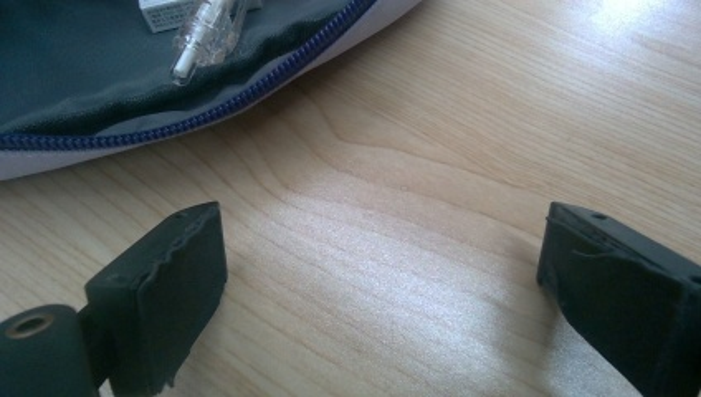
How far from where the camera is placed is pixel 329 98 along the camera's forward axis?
0.130 metres

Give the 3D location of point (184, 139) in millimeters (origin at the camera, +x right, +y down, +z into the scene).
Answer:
(-56, -20, 121)

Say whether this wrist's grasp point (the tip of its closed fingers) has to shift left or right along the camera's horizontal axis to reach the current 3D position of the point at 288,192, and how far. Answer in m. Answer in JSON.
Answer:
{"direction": "left", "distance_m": 0.028}

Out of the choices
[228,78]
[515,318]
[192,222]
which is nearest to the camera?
[192,222]

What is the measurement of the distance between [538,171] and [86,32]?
6.74 inches

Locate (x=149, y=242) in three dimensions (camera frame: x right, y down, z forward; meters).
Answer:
(-0.038, 0.008, 0.067)

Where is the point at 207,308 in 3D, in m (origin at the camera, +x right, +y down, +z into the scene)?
(-0.031, 0.024, 0.079)

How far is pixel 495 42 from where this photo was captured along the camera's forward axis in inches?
5.63

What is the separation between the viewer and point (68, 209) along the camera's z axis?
0.358 feet

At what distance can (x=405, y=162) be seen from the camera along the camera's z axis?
0.116 meters

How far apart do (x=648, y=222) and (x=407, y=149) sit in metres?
0.075

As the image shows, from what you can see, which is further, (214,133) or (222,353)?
(214,133)

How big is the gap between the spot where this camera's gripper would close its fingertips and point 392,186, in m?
0.011

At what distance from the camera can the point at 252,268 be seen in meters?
0.100

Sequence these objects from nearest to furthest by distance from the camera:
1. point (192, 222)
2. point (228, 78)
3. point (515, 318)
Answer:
point (192, 222), point (515, 318), point (228, 78)

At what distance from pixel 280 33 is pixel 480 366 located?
117 millimetres

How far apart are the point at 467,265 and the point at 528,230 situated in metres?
0.022

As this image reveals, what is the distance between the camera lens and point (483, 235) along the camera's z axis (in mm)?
105

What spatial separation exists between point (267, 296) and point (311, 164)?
43mm

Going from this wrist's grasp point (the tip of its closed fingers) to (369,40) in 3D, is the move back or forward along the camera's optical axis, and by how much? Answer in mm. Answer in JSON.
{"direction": "forward", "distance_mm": 31}

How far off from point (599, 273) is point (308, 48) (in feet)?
0.286

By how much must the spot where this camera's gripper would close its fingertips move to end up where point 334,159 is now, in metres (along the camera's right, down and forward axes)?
(-0.014, -0.019, 0.005)

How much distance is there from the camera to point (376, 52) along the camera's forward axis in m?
0.141

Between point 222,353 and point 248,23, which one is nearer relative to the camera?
point 222,353

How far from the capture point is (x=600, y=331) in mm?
70

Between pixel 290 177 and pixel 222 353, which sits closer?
pixel 222 353

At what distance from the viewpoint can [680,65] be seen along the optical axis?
136 millimetres
